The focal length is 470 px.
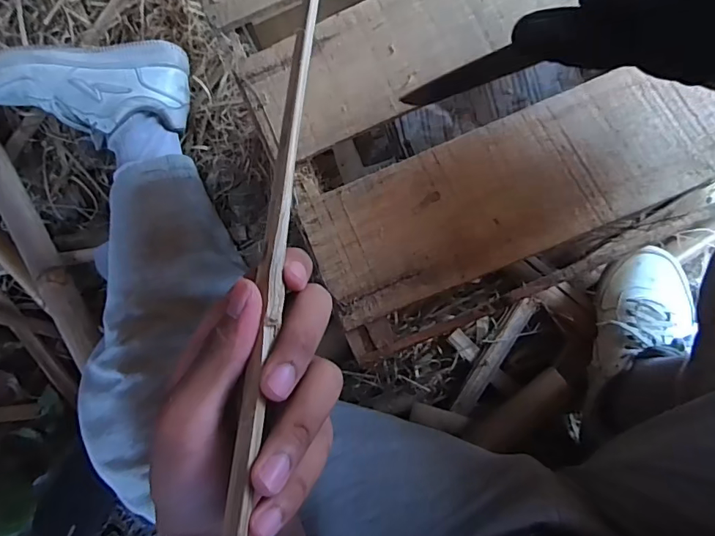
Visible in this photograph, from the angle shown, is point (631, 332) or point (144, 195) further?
point (144, 195)

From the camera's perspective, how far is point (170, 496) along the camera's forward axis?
0.187 meters

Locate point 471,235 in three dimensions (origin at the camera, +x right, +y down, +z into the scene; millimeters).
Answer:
(72, -21, 303)

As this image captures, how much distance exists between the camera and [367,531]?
0.440 metres

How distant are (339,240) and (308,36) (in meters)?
0.122

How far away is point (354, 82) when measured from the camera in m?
0.330

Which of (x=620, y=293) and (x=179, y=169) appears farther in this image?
(x=179, y=169)

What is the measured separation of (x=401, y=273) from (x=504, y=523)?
260 millimetres

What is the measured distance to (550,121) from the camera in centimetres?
31.7

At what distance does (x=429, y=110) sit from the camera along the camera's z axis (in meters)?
0.565

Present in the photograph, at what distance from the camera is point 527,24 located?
0.257 meters

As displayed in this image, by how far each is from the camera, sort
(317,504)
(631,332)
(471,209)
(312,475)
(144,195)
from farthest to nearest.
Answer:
(144,195), (631,332), (317,504), (471,209), (312,475)

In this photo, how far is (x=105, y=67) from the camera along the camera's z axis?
2.065ft

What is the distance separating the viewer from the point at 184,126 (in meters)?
0.686

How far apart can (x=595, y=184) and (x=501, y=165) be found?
5.8 centimetres

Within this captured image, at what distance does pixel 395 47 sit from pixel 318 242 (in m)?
0.149

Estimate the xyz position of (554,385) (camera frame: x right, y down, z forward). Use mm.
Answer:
(229, 137, 559)

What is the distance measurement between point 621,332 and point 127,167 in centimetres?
64.8

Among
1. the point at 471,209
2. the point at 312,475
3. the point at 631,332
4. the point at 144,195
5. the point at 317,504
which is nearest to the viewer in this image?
the point at 312,475

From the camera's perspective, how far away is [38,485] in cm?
55.6

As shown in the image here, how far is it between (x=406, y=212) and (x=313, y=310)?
12.8cm

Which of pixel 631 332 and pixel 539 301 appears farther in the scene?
pixel 539 301

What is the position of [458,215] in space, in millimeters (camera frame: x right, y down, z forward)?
(65, -34, 307)
